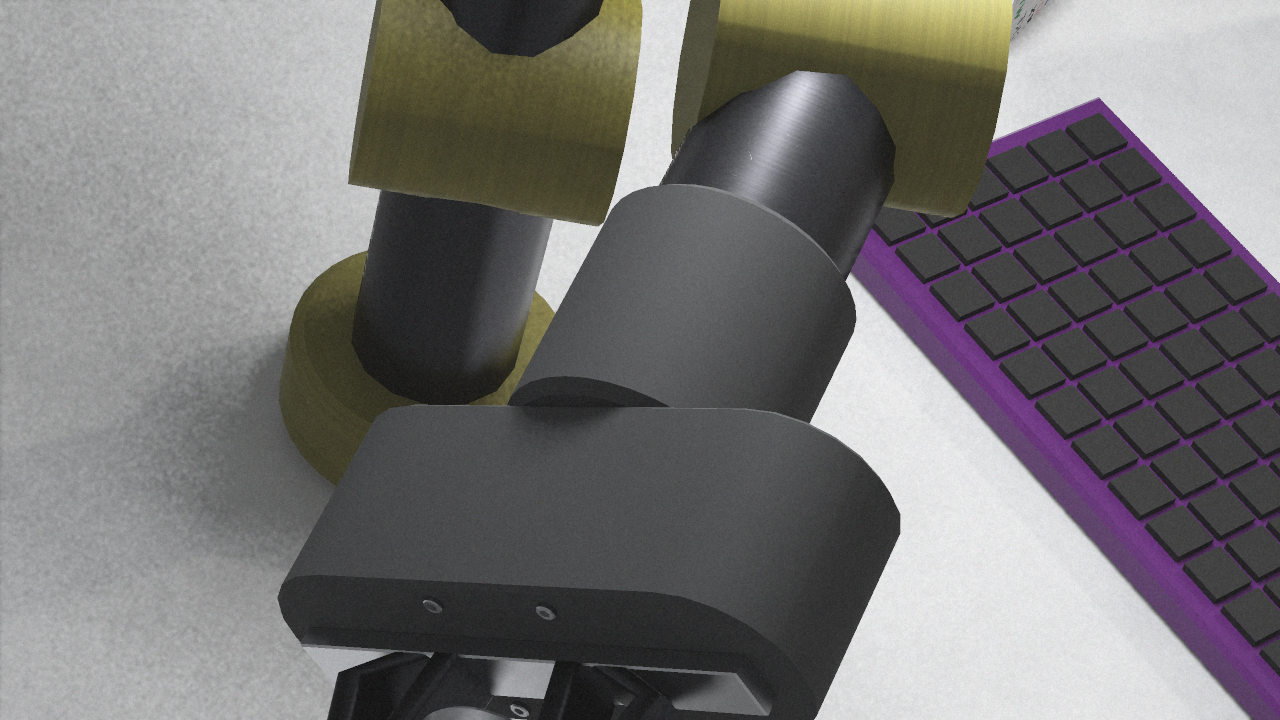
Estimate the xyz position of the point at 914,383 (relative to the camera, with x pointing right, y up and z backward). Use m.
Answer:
(0.092, -0.008, -1.230)

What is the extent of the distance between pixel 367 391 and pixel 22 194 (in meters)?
0.15

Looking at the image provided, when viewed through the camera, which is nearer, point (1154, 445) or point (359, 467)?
point (359, 467)

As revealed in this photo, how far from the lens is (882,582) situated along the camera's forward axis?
1170 millimetres

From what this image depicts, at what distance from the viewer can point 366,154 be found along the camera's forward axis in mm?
1044

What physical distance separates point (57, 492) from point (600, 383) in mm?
320

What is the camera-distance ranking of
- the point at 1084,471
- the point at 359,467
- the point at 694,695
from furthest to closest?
the point at 1084,471, the point at 359,467, the point at 694,695

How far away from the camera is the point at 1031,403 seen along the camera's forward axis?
1215 mm

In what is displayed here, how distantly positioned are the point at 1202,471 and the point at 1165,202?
123 mm

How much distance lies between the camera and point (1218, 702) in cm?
116.5

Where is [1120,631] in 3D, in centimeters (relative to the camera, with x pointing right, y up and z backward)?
(15.4, -8.7, -117.6)

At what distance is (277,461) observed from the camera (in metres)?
1.15

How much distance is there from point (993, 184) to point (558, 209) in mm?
261

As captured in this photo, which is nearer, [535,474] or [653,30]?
[535,474]

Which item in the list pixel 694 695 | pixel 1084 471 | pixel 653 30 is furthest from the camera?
pixel 653 30

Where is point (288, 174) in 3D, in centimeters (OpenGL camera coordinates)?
(-11.8, 6.2, -123.6)

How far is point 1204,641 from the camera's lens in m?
1.17

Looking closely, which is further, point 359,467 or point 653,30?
point 653,30

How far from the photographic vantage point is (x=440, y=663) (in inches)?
33.74

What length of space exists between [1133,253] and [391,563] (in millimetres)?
474

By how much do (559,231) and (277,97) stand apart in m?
0.11

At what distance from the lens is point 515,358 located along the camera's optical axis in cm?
114.6

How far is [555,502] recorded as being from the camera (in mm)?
846
